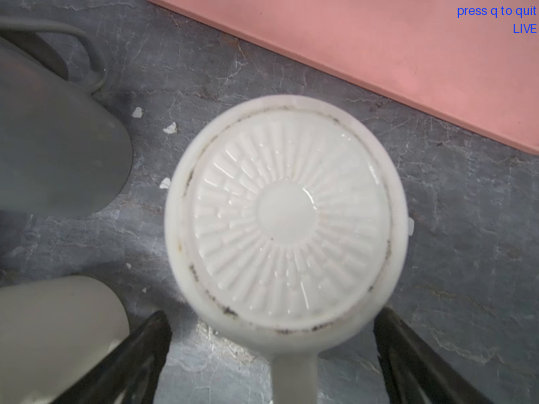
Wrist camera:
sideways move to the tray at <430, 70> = 12.9 centimetres to the right
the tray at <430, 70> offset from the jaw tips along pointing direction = 14.1 centimetres
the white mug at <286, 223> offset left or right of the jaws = 0.7 centimetres to the right
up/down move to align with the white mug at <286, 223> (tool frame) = 4.3 centimetres up
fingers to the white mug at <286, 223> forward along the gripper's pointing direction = 0.6 centimetres
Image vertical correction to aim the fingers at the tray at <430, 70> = up
